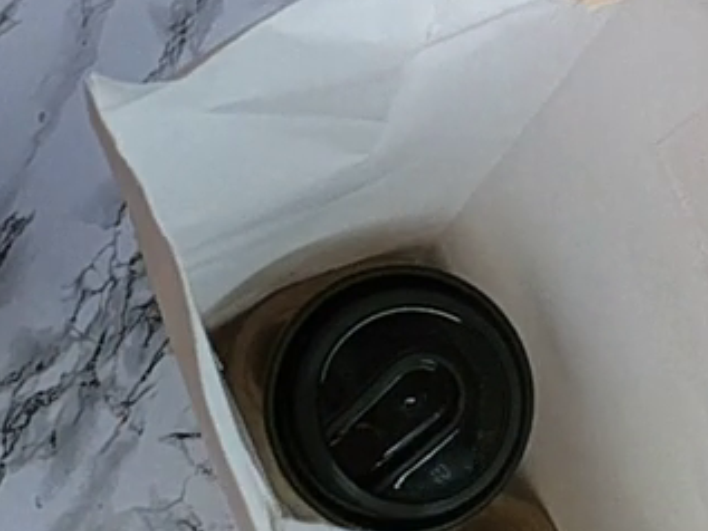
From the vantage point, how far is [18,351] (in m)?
0.346

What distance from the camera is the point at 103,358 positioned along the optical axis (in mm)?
350

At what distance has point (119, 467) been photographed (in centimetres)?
33.8

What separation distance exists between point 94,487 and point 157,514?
0.033m

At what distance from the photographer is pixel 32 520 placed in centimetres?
32.7

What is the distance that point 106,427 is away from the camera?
1.122 feet

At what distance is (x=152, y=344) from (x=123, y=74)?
0.148 meters

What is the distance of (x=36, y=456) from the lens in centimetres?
33.5

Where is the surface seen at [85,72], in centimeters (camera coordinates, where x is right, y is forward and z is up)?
(-14.6, 38.4, 10.5)

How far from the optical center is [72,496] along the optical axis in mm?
332

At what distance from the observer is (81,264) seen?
14.15 inches

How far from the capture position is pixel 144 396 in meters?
0.347

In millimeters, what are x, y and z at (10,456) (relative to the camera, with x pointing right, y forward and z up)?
(-167, 334, -93)

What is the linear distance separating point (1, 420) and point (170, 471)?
0.292 feet

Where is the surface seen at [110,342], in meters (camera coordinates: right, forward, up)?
(-0.118, 0.352, -0.037)
